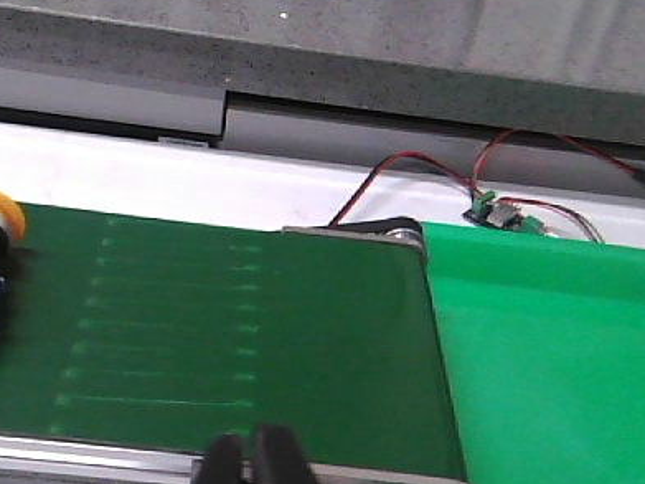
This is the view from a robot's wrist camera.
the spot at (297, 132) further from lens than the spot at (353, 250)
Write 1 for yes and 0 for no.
1
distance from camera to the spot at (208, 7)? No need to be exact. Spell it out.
Fifty-six centimetres
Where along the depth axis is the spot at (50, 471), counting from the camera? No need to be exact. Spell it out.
Thirty-one centimetres
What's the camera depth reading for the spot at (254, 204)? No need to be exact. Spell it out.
Fifty-five centimetres
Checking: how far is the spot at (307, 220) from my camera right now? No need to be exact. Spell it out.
Fifty-four centimetres
